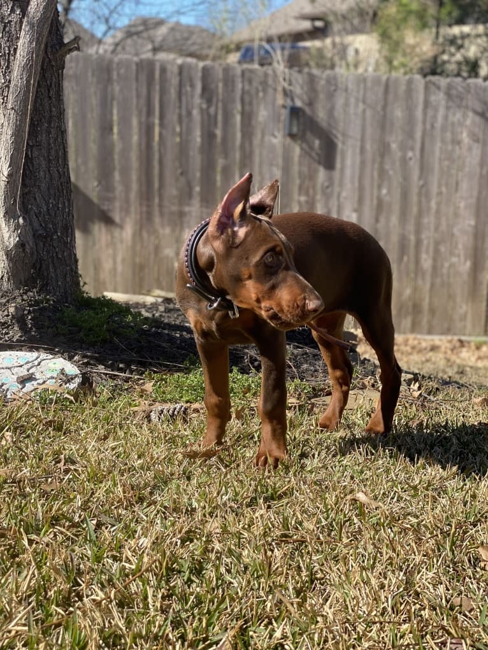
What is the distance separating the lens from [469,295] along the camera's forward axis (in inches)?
336

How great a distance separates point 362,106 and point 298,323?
6.13m

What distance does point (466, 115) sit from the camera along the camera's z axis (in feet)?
27.3

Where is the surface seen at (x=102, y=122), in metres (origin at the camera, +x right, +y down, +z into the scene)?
(-1.64, -2.35, 8.25)

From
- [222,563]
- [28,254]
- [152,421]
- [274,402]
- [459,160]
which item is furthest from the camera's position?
[459,160]

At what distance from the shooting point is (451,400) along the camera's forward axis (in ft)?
16.4

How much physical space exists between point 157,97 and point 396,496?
20.6 feet

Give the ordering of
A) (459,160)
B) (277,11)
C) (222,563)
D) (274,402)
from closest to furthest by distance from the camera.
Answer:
1. (222,563)
2. (274,402)
3. (459,160)
4. (277,11)

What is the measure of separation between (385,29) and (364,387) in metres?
11.5

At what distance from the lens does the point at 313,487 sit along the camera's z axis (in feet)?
10.6

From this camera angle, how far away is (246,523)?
291 centimetres

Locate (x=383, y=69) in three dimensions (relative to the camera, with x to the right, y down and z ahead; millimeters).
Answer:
(2749, -5046, 14062)

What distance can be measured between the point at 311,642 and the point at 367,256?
2286mm

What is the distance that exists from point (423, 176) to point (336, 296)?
500 centimetres

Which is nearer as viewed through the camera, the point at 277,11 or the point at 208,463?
the point at 208,463

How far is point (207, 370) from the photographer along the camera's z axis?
361 centimetres

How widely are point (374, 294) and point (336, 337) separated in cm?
57

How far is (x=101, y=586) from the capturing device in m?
2.48

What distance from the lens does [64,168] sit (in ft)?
17.3

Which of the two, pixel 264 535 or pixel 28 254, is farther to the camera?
pixel 28 254

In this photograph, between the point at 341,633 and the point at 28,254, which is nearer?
the point at 341,633

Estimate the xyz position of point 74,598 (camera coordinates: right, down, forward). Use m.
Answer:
(-0.58, 0.93, 2.43)

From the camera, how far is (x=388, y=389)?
4105 mm
